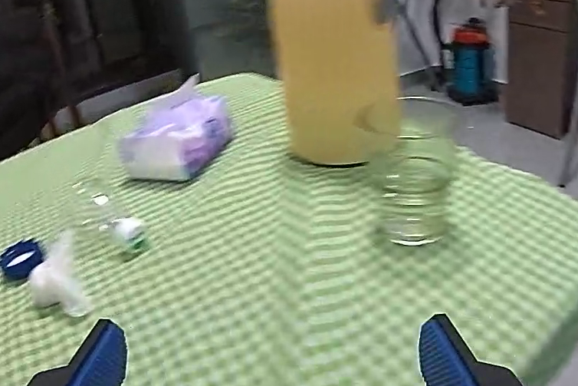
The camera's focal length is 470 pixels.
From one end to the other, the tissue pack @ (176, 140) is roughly 15.1 centimetres.
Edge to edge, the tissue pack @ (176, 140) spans 10.0 centimetres.
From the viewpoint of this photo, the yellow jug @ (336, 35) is 45.7 centimetres away.
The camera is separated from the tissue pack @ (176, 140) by 53.2 centimetres.
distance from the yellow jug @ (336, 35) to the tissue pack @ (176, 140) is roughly 21.4 centimetres
